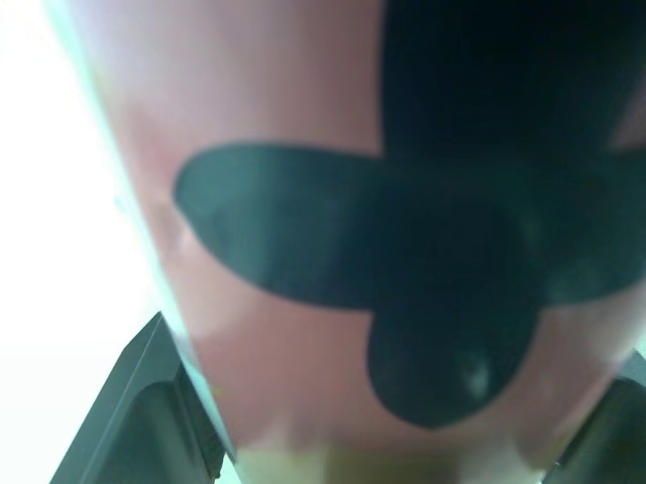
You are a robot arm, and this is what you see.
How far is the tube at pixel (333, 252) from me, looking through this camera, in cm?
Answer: Somewhere near 6.0 centimeters.
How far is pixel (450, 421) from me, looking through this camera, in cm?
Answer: Somewhere near 7.8 centimeters.
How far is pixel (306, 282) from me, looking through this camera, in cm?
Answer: Somewhere near 6.3 centimeters.
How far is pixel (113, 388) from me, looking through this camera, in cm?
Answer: Somewhere near 6.6 centimeters.
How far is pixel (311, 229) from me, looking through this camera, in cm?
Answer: Somewhere near 5.8 centimeters.
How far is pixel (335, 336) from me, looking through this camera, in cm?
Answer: Somewhere near 6.7 centimeters.
